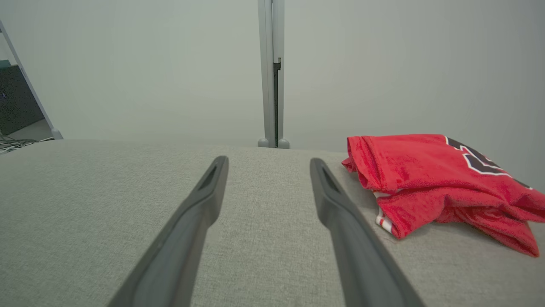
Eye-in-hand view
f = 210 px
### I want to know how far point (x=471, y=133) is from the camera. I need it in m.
0.600 m.

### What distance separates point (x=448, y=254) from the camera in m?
0.206 m.

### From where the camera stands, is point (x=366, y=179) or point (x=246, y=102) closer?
Point (x=366, y=179).

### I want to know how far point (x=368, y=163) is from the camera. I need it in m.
0.277 m.

